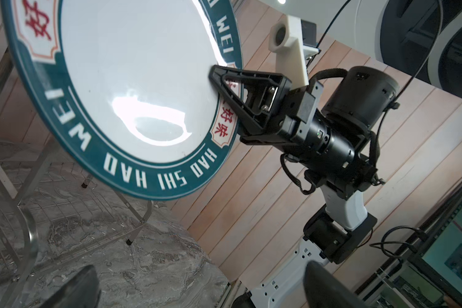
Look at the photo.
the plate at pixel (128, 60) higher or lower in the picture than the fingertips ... higher
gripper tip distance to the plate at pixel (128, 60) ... 14 cm
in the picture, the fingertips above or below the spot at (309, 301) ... above
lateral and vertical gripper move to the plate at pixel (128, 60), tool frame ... left by 5 cm and up by 8 cm
